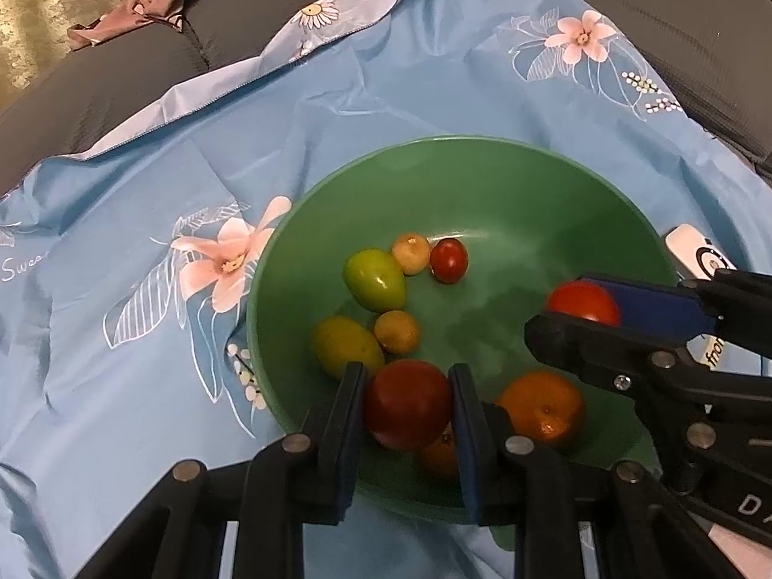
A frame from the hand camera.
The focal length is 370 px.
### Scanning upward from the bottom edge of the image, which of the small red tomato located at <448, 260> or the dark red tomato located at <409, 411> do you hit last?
the small red tomato

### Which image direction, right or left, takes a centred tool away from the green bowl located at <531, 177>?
left

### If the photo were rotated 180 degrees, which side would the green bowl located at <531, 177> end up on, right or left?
left

